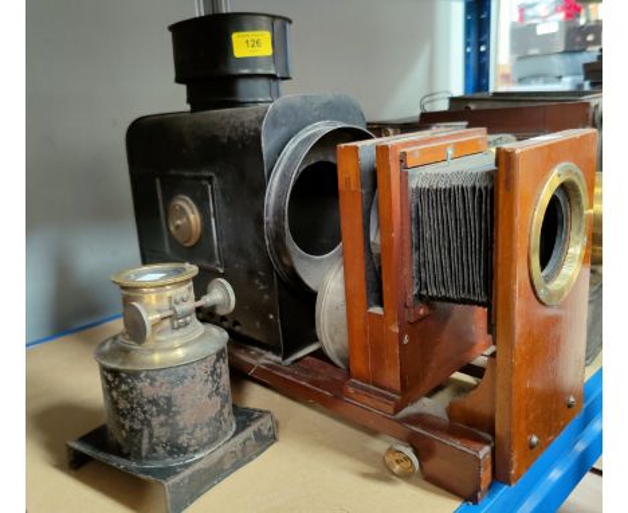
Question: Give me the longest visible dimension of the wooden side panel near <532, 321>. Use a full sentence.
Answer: The length of the wooden side panel near <532, 321> is about 25.4 centimeters.

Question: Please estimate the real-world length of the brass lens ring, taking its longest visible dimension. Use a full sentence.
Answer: Taking its longest dimension, the brass lens ring measures about 11.4 centimeters.

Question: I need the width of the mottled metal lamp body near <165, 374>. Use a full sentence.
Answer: The real-world width of the mottled metal lamp body near <165, 374> is close to 9.8 centimeters.

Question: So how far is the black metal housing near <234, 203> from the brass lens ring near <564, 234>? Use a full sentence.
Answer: The straight-line distance between the black metal housing near <234, 203> and the brass lens ring near <564, 234> is 30.2 centimeters.

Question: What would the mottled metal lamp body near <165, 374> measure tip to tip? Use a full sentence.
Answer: The longest measurement of the mottled metal lamp body near <165, 374> is around 15.3 centimeters.

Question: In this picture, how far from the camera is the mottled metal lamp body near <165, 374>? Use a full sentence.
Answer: The camera sees the mottled metal lamp body near <165, 374> at a depth of 67.4 centimeters.

